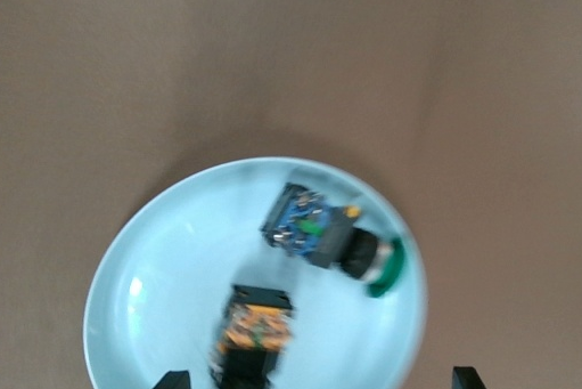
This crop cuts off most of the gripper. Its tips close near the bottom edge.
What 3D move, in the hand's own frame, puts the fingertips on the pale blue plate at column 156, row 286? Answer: left by 9.4 centimeters, up by 1.5 centimeters, forward by 7.1 centimeters
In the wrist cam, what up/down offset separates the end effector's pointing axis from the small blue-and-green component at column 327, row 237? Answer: up by 4.2 centimeters
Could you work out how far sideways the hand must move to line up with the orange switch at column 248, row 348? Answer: left by 4.6 centimeters
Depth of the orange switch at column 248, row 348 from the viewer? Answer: 24.0 centimeters
